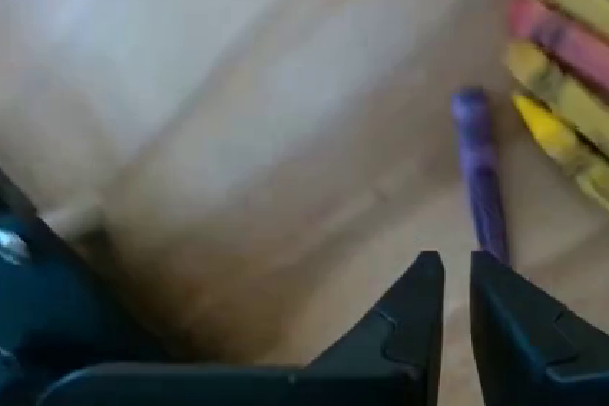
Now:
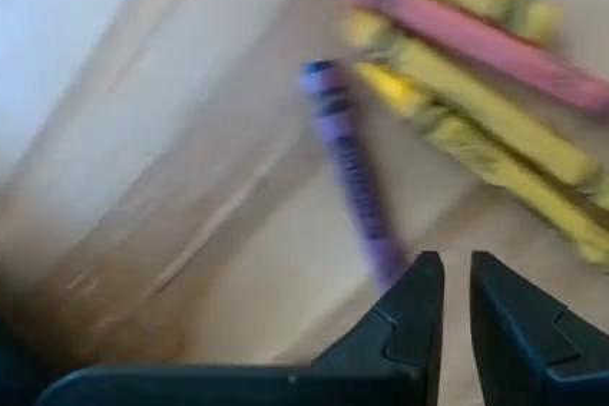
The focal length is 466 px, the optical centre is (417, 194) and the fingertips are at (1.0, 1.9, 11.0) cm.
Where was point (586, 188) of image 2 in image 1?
out of view
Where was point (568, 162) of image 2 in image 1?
out of view
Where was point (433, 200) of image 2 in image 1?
[559, 236]
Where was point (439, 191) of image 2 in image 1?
[566, 229]
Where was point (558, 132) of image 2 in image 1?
out of view
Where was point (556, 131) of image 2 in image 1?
out of view
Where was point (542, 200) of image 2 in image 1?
out of view
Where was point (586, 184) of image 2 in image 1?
out of view
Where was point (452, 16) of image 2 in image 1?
out of view
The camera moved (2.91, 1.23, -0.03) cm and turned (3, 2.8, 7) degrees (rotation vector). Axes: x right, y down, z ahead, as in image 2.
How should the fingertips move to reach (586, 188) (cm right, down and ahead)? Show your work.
Same point in image 1: out of view, so can't triangulate
Depth ≈ 11.6 cm
Right of the camera = (x - centre x) · depth / focal length = (586 - 417) · 11.6 / 466 = 4.2 cm
Down from the camera = (y - centre y) · depth / focal length = (188 - 194) · 11.6 / 466 = -0.1 cm
Offset = (right, down, depth) - fingertips = (4.2, -0.1, 11.6) - (1.0, 1.9, 11.0) = (3.2, -2.0, 0.6) cm
If I closed now, would that point be between the fingertips? maybe
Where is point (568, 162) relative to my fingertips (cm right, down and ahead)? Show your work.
Same point in image 1: out of view, so can't triangulate
Depth ≈ 11.4 cm
Right of the camera = (x - centre x) · depth / focal length = (568 - 417) · 11.4 / 466 = 3.7 cm
Down from the camera = (y - centre y) · depth / focal length = (162 - 194) · 11.4 / 466 = -0.8 cm
Offset = (right, down, depth) - fingertips = (3.7, -0.8, 11.4) - (1.0, 1.9, 11.0) = (2.7, -2.7, 0.4) cm
If I closed now, would that point be between the fingertips? no
